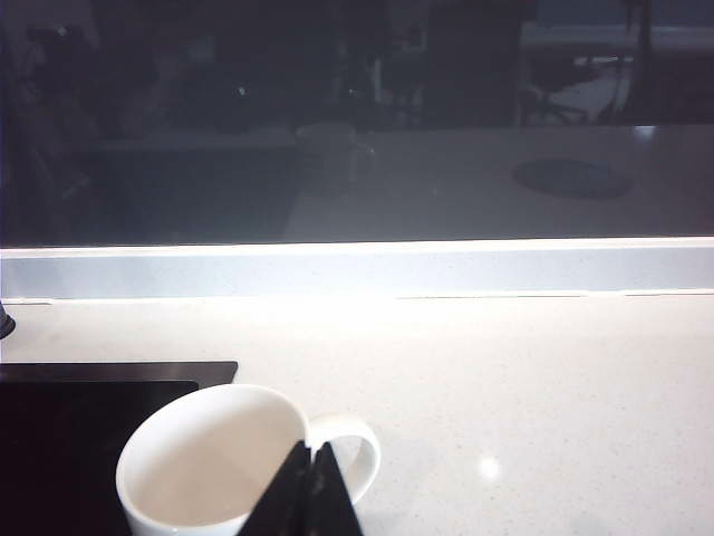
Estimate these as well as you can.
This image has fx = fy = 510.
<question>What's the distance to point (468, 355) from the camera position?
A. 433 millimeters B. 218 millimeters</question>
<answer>A</answer>
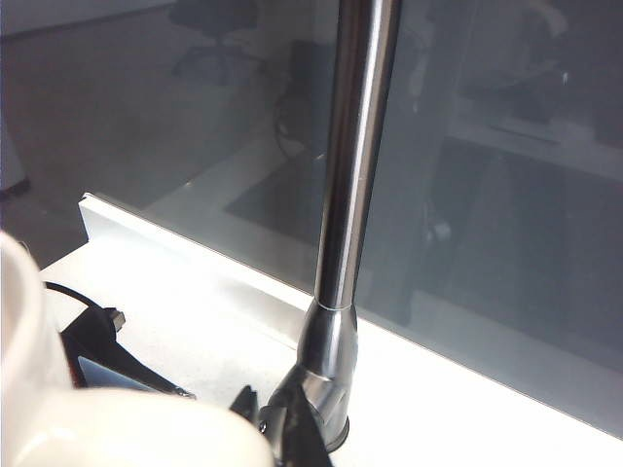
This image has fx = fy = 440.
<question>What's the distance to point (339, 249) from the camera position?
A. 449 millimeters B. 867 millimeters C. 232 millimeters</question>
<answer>C</answer>
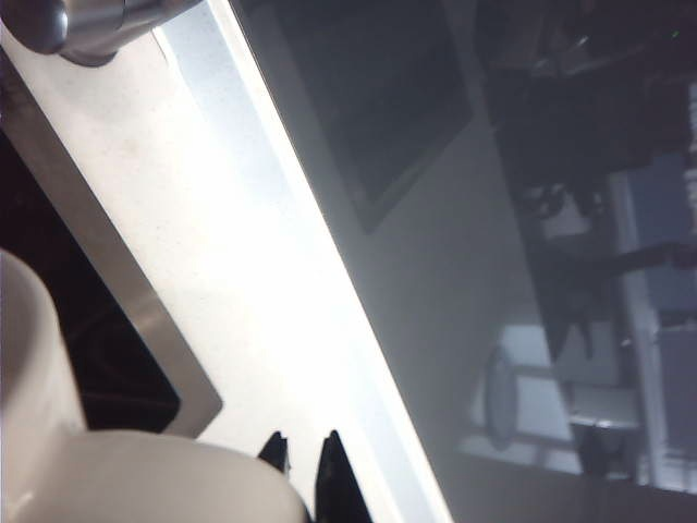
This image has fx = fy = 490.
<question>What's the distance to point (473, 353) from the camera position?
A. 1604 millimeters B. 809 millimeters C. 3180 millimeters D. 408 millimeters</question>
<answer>D</answer>
